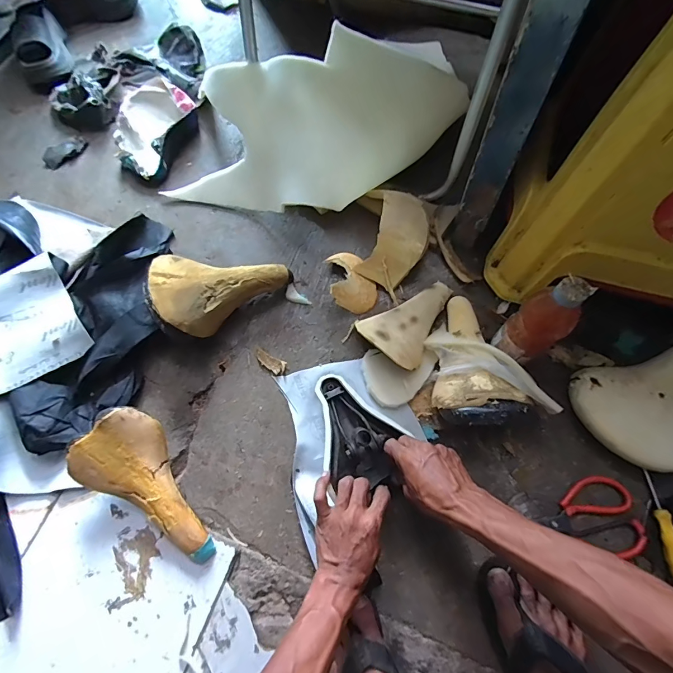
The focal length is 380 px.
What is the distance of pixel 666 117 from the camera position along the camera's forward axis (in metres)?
0.359

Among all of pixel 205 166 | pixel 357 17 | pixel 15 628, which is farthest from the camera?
pixel 357 17

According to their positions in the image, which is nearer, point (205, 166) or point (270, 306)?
point (270, 306)

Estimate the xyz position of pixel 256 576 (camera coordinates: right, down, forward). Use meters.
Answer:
(-0.118, 0.352, 0.556)

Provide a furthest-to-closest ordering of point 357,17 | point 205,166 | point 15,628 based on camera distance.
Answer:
point 357,17
point 205,166
point 15,628

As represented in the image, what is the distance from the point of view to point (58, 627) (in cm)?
53.2

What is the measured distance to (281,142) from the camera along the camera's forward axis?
657mm

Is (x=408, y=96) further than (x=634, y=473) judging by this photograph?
Yes

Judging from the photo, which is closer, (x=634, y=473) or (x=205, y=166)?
(x=634, y=473)

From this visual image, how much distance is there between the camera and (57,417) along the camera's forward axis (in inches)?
23.56

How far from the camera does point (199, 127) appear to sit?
2.752ft

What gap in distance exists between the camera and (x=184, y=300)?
1.992 feet

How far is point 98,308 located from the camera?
2.154ft

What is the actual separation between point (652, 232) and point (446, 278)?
299 mm

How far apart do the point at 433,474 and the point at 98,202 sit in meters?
0.830

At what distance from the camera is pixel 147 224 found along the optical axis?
2.467 feet

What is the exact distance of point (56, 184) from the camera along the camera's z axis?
81.2 centimetres

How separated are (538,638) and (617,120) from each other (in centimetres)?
60.6

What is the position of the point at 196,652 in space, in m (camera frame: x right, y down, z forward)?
(-0.191, 0.430, 0.515)

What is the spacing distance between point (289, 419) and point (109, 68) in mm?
895

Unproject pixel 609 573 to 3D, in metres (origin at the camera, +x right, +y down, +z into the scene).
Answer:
(0.247, 0.215, 0.342)

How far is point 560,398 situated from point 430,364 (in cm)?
21.1

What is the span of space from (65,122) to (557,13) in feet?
3.195
